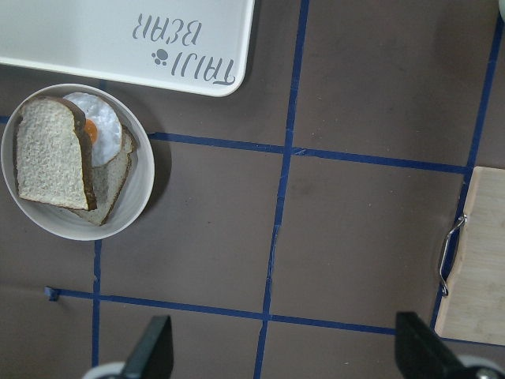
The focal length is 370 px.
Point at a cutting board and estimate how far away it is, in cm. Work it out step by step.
Location: (472, 311)
Endpoints: (469, 341), (488, 168)
Span in the image = √((488 - 469)² + (341 - 168)²) = 174 px
Real span ≈ 24.3 cm
Depth = focal length × real span / span in the image = 370 × 24.3 / 174 = 51.7 cm
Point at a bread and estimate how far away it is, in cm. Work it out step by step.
Location: (53, 169)
Endpoints: (48, 97), (57, 205)
Span in the image = √((57 - 48)² + (205 - 97)²) = 108 px
Real span ≈ 13.3 cm
Depth = focal length × real span / span in the image = 370 × 13.3 / 108 = 45.6 cm
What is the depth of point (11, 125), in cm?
46.3
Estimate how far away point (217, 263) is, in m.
0.512
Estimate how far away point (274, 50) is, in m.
0.454
